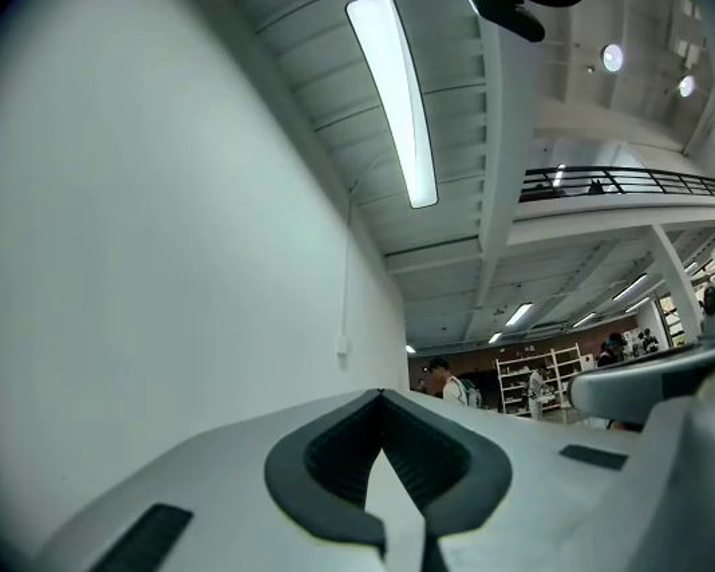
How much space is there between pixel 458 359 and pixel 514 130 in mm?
5346

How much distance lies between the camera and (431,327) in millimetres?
4628

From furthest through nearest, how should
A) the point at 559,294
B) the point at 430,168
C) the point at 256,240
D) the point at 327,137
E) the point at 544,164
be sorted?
the point at 559,294, the point at 544,164, the point at 327,137, the point at 430,168, the point at 256,240

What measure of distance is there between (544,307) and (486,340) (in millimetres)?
1708

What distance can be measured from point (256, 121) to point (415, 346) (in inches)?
207.61

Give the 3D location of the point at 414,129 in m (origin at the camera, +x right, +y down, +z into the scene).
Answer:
(0.265, -0.793, 0.848)

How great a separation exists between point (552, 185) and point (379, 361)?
3331mm

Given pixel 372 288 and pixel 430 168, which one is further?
pixel 372 288

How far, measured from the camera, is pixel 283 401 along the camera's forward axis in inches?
23.73

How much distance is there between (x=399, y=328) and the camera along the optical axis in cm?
258.2

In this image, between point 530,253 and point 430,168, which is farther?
point 530,253

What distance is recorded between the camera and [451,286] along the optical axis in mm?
3044

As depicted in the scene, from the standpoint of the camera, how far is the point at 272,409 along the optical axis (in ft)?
1.82

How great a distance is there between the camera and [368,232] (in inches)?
76.52

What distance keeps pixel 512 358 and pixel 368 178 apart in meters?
5.70

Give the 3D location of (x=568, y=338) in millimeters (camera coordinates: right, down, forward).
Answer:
(6029, 1491, 3925)

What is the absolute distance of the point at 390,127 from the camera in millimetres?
859

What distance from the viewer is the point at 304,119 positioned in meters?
1.02

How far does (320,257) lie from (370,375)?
88.4cm

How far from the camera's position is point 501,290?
3096mm

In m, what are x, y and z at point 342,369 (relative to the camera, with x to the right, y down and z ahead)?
(-0.086, 0.433, 1.011)

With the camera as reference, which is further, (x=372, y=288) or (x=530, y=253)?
(x=530, y=253)

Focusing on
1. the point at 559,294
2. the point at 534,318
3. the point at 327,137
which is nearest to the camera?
the point at 327,137
